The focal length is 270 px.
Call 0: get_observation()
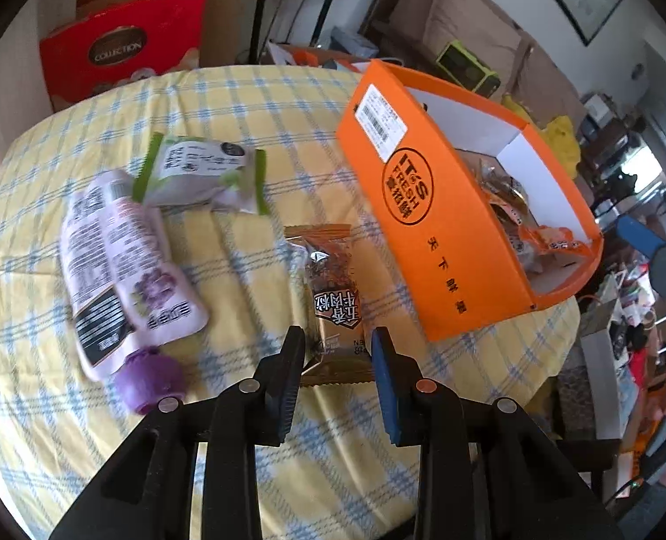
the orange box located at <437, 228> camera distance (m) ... 0.130
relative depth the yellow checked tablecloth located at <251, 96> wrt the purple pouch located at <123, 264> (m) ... 0.104
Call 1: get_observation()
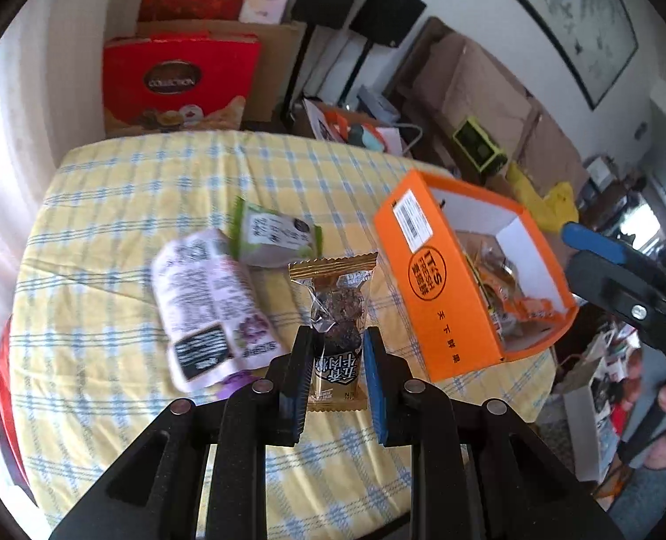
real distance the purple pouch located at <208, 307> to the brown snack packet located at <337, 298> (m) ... 0.085
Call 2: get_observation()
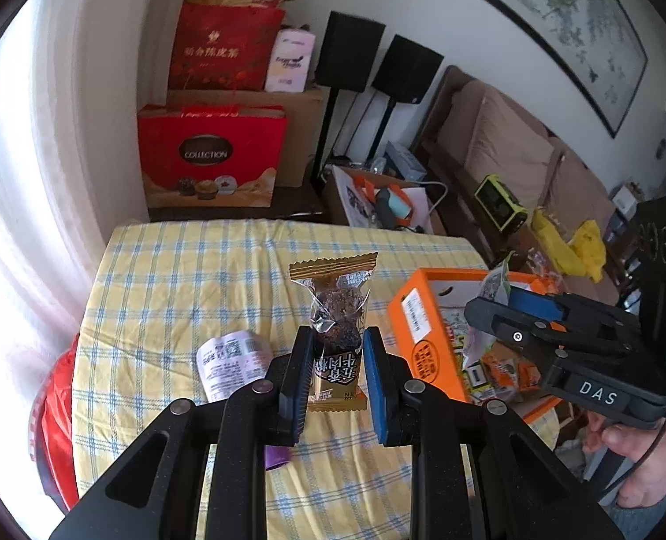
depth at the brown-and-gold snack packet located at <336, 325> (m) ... 0.115
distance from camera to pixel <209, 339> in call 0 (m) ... 0.117
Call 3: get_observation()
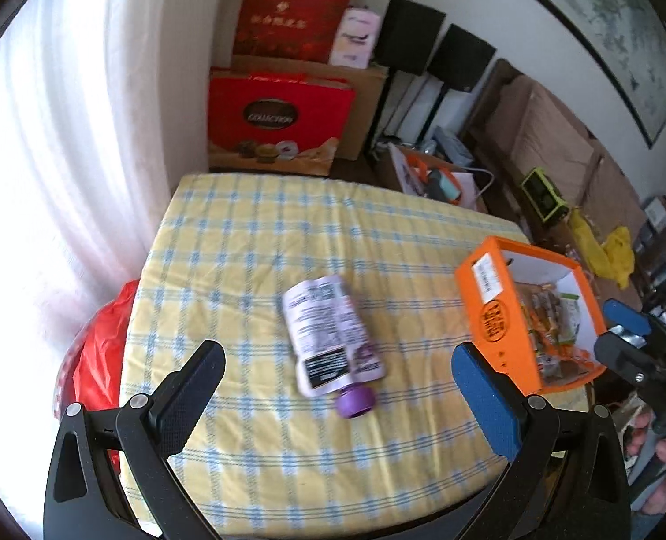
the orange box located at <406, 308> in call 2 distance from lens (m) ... 0.276
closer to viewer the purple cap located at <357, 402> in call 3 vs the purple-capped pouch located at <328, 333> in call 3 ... purple cap
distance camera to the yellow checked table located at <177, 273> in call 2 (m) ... 0.272
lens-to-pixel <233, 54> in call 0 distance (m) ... 0.452
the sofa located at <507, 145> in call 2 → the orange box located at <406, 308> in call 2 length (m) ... 0.926
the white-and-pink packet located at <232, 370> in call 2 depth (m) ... 0.204
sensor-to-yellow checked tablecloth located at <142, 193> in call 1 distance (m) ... 0.194
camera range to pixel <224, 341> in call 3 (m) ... 0.213
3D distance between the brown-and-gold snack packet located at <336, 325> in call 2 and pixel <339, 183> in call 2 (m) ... 0.629
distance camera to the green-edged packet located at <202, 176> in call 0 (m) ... 0.131
